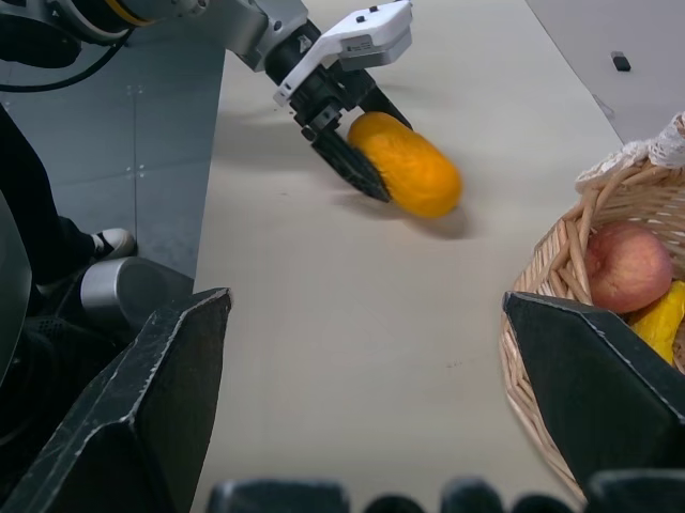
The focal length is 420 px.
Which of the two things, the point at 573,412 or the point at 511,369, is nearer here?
the point at 573,412

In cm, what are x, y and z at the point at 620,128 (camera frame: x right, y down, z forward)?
(28.2, -12.7, 41.6)

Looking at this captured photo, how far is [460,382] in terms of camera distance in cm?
27.0

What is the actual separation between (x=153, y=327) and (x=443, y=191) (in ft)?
0.859

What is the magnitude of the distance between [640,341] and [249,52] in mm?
320

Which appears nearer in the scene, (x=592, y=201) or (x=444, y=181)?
(x=592, y=201)

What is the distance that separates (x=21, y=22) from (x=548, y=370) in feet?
1.219

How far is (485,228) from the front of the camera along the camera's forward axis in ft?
1.099

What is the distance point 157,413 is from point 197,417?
16mm

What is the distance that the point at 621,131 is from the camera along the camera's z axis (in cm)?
41.3

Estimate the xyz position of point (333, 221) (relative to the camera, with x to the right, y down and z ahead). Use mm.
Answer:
(-3, -27, 334)

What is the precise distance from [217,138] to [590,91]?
391 millimetres

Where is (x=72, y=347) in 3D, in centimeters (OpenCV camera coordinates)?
(-23.1, 8.0, 36.4)

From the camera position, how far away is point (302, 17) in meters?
0.299

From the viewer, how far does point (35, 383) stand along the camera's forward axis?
324 mm

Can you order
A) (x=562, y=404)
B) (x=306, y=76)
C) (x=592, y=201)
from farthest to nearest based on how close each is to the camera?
(x=306, y=76), (x=592, y=201), (x=562, y=404)

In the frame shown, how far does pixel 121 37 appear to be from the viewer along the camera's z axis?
1.086ft

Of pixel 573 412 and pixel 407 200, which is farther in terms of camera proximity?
pixel 407 200

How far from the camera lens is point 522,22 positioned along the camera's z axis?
0.519 meters

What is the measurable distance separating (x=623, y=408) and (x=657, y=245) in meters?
0.246

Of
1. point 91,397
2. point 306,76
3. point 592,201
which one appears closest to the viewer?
point 91,397

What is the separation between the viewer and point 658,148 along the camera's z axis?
0.782 feet

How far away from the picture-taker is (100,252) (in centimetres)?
106.3
